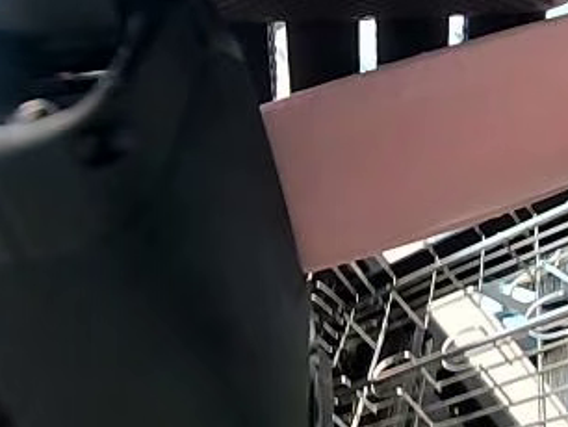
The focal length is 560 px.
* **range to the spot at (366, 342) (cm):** 53.0
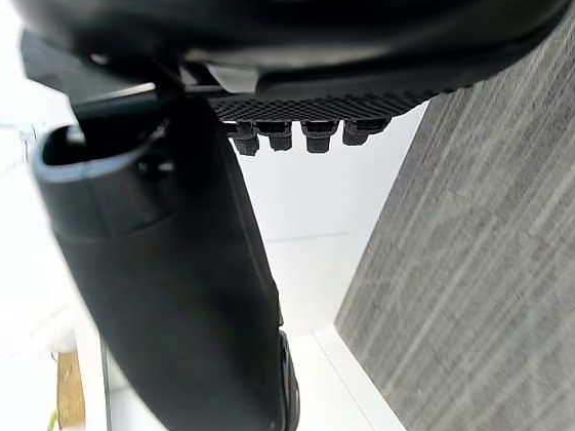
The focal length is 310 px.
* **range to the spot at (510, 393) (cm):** 64.2
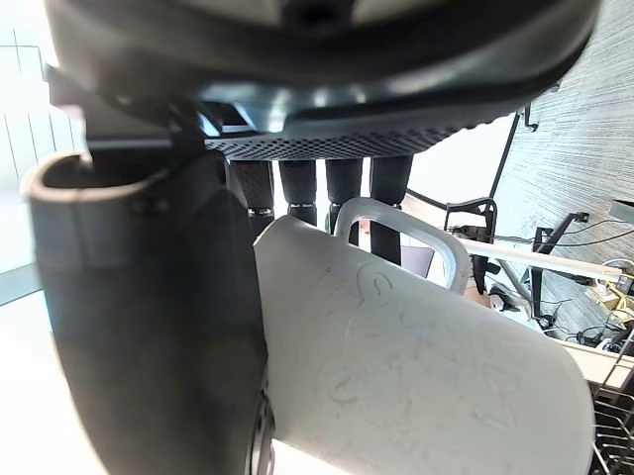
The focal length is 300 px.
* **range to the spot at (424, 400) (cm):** 7.0
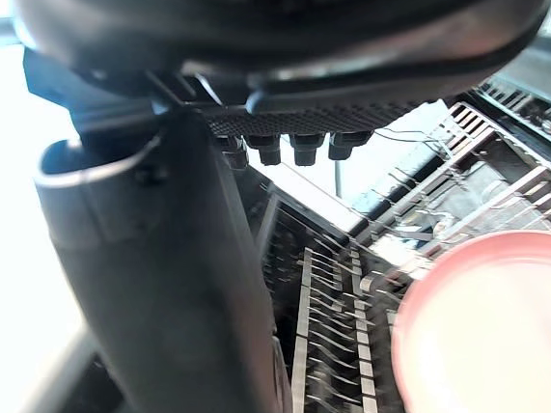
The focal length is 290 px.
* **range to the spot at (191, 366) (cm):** 6.5
